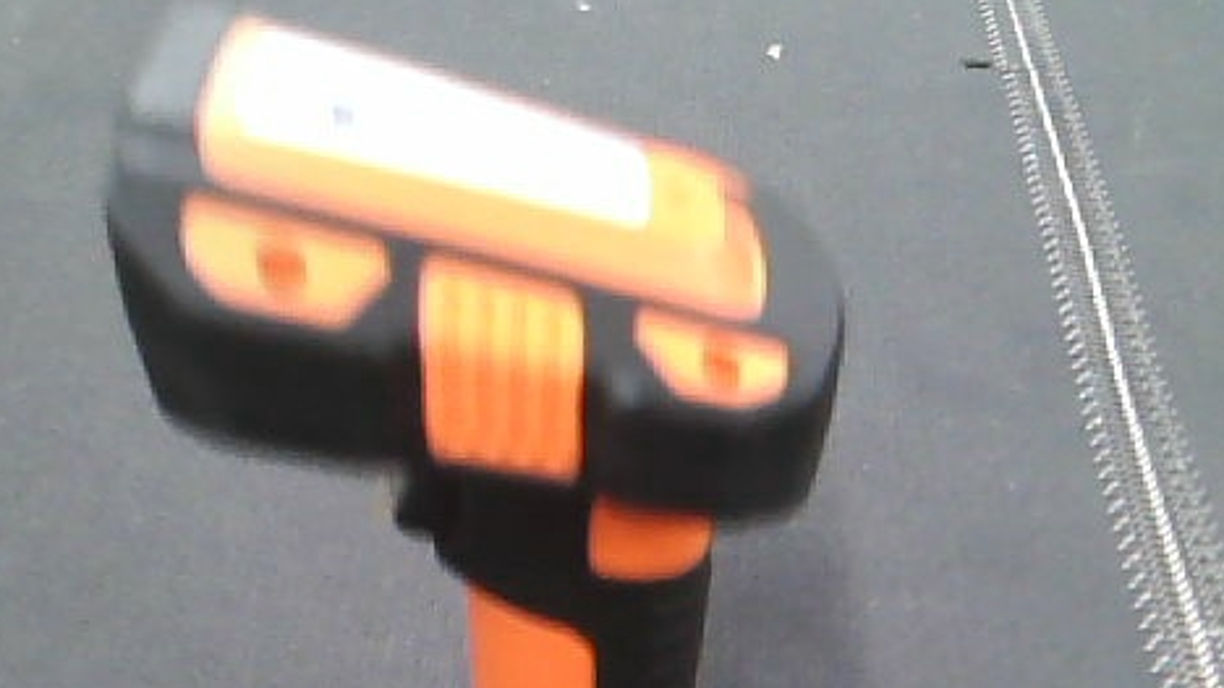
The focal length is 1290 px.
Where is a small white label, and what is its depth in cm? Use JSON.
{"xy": [317, 95], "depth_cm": 17.2}
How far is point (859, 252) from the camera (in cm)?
46.1
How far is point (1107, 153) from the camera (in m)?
0.513
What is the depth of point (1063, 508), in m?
0.375
